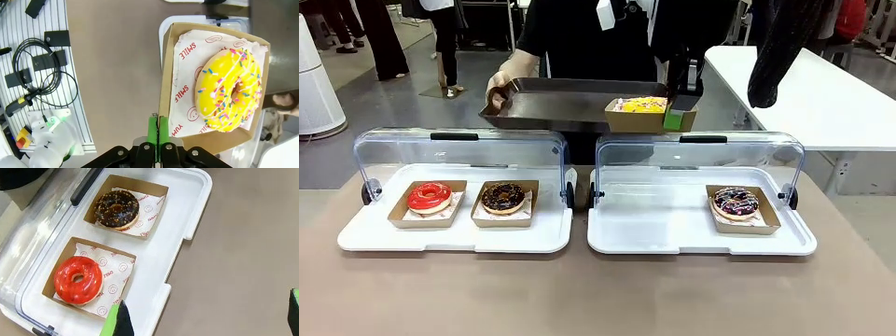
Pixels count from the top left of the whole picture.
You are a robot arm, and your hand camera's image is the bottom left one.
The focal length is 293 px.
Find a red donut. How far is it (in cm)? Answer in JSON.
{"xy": [79, 279], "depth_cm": 50.8}
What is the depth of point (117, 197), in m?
0.612
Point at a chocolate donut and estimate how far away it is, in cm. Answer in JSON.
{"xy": [116, 207], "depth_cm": 59.6}
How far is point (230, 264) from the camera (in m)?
0.550
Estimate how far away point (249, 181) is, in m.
0.667
